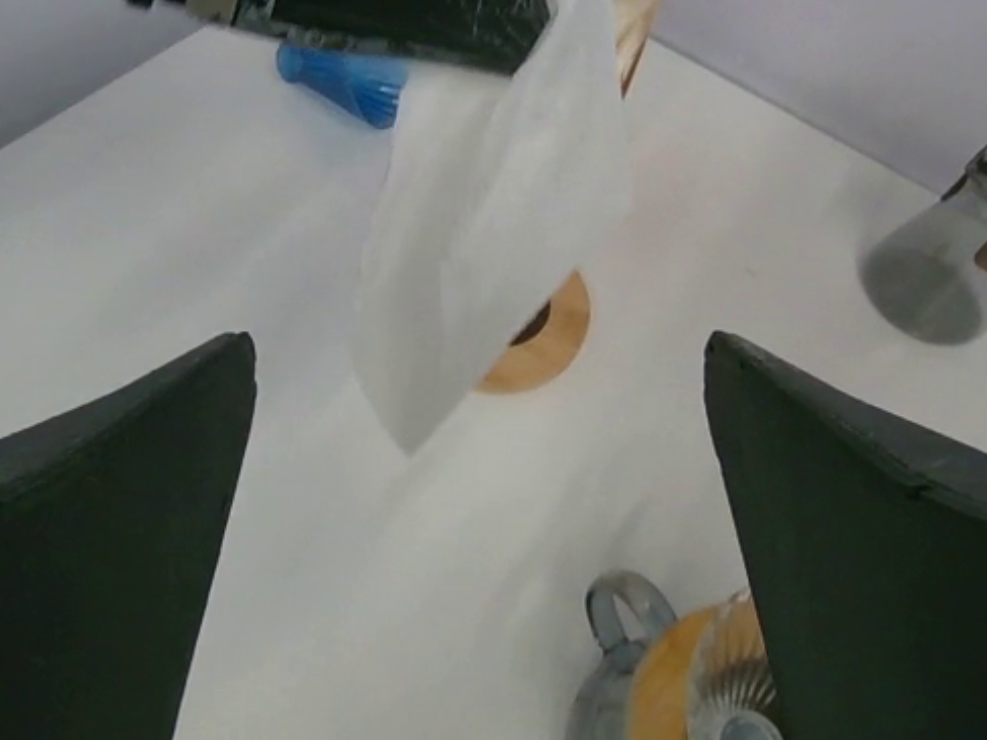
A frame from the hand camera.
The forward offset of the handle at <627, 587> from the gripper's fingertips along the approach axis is 0.044 meters.
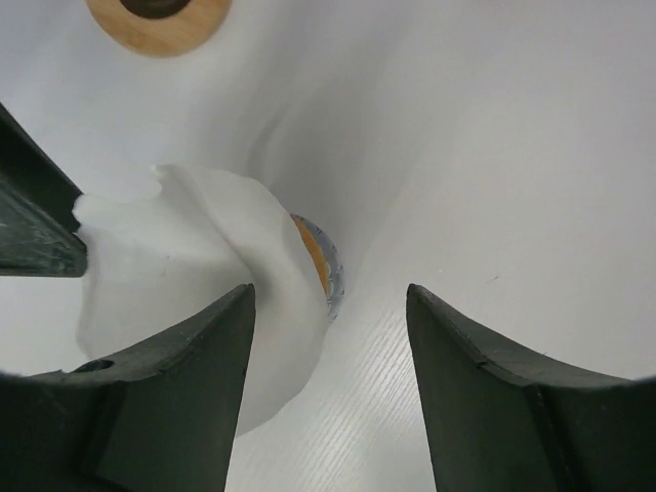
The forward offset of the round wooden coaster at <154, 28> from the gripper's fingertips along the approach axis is 0.258 meters.
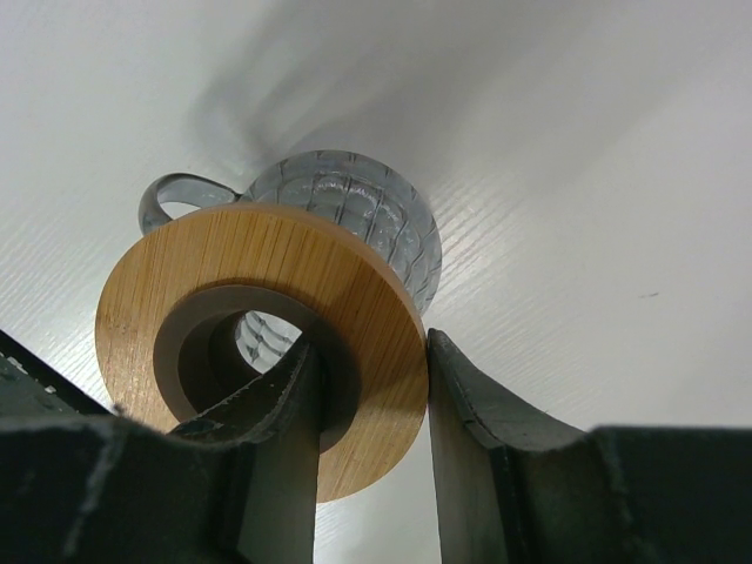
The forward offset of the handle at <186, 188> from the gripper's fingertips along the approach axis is 0.086 meters.
